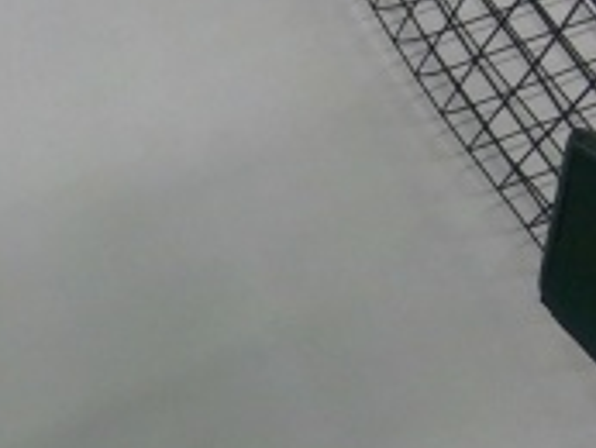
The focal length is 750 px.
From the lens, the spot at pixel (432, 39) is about 0.234m away.
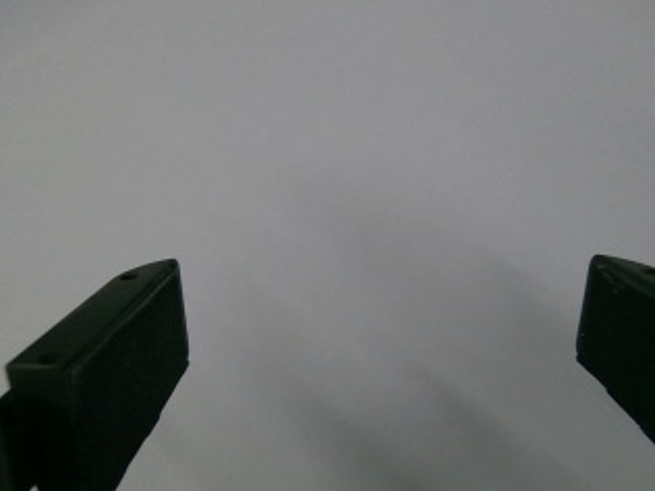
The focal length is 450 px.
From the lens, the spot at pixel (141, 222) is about 0.171m away.
